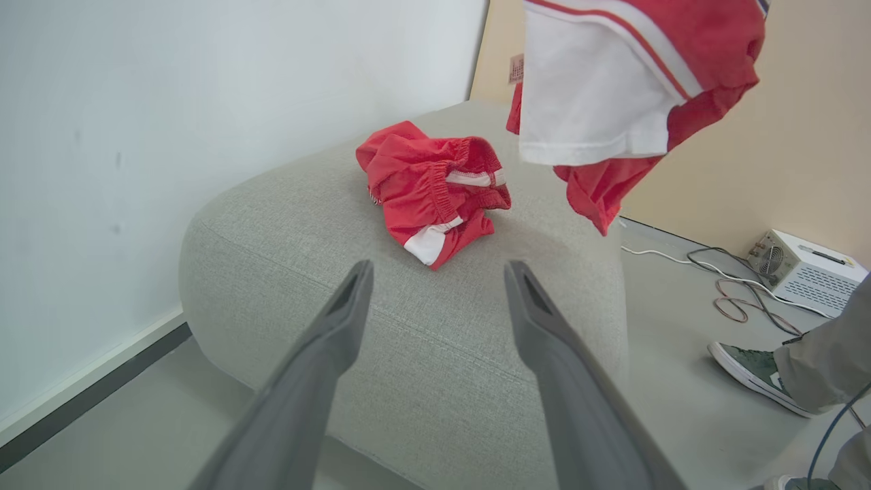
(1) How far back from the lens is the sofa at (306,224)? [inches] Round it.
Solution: 15 in
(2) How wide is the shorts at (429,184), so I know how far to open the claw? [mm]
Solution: 147 mm
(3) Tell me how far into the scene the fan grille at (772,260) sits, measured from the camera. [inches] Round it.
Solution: 44 in
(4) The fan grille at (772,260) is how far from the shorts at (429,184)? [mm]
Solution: 1431 mm
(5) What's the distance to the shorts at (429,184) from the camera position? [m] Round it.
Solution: 0.34 m
